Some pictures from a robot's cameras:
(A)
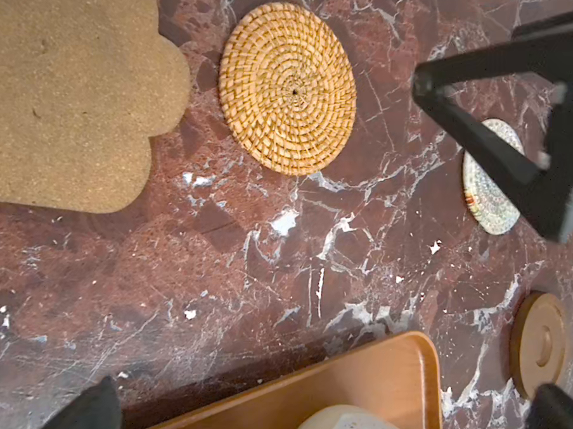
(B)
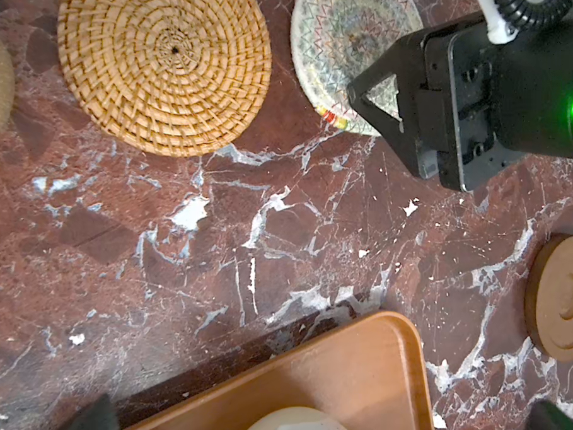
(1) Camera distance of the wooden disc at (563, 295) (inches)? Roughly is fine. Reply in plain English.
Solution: Along the camera's viewing axis, the wooden disc at (563, 295) is 15 inches out.
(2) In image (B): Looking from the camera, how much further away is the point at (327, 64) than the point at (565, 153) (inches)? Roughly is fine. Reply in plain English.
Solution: The depth gap between the point at (565, 153) and the farther point at (327, 64) is 4 inches.
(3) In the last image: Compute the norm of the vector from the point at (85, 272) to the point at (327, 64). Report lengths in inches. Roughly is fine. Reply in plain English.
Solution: The point at (85, 272) and the point at (327, 64) sit about 7 inches from each other.
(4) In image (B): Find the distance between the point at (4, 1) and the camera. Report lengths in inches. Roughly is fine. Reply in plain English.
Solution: The distance between the lens and the point at (4, 1) is 8 inches.
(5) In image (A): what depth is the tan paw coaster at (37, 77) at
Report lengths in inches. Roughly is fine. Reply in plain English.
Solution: The estimated depth of the tan paw coaster at (37, 77) from the camera is 8 inches.
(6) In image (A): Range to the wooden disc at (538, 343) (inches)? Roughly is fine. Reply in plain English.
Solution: The wooden disc at (538, 343) is at a depth of 18 inches.
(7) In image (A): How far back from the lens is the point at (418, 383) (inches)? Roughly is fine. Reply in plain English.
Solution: Seen from the camera, the point at (418, 383) lies at a depth of 14 inches.
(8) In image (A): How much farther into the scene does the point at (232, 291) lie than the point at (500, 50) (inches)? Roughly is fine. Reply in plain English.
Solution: Along the viewing axis, the point at (232, 291) lies beyond the point at (500, 50) by 5 inches.
